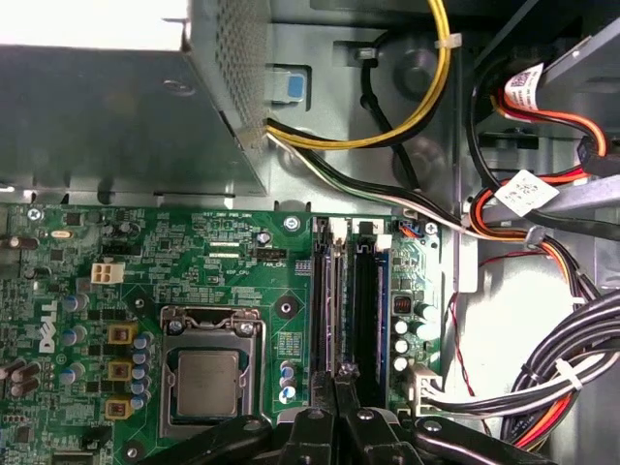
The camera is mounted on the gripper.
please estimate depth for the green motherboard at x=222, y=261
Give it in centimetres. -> Its depth is about 19.8 centimetres.
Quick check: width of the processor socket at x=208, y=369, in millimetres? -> Close to 31 millimetres.
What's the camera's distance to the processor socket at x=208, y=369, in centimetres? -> Looks like 19.0 centimetres.
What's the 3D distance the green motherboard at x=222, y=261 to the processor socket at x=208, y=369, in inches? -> roughly 2.1 inches
